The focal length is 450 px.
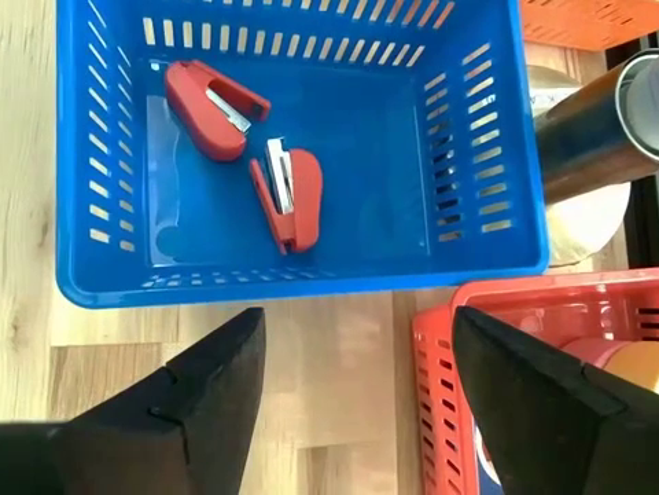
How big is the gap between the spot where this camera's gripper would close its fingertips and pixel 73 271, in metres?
0.074

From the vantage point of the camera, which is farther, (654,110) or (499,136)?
(499,136)

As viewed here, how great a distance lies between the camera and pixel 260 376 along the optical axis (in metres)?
0.098

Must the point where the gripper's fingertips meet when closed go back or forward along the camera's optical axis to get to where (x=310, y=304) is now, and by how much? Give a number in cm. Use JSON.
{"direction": "forward", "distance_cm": 7.7}

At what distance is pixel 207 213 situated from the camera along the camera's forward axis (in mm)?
175

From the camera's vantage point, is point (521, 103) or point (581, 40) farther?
point (581, 40)

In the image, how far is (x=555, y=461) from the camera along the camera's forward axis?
6.8 centimetres

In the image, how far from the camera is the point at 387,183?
199mm

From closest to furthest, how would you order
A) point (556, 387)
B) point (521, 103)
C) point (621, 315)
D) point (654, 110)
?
1. point (556, 387)
2. point (654, 110)
3. point (521, 103)
4. point (621, 315)

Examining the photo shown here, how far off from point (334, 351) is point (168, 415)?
0.132 metres

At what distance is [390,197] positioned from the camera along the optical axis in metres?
0.199

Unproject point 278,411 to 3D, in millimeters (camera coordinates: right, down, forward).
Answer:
(-21, 66, 177)

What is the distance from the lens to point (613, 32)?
0.219 m

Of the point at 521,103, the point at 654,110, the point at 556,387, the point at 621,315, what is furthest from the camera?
the point at 621,315

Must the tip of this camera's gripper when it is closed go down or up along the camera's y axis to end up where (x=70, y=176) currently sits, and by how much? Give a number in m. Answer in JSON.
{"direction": "up", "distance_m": 0.037}

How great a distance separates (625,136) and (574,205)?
0.207 feet

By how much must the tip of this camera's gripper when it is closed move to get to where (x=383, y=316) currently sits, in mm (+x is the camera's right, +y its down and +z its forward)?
(15, 12, 86)

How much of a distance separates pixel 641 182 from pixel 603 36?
0.077 meters

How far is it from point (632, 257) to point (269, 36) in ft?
0.693

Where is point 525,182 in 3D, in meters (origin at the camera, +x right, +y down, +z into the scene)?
(0.068, -0.023, 0.156)

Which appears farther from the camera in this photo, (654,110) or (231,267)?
(231,267)

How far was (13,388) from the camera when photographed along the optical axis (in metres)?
0.151

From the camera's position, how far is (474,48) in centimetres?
17.6

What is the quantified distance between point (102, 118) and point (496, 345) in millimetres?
127

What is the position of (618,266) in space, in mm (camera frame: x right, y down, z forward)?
(151, 10, 231)

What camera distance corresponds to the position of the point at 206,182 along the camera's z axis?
0.581 ft
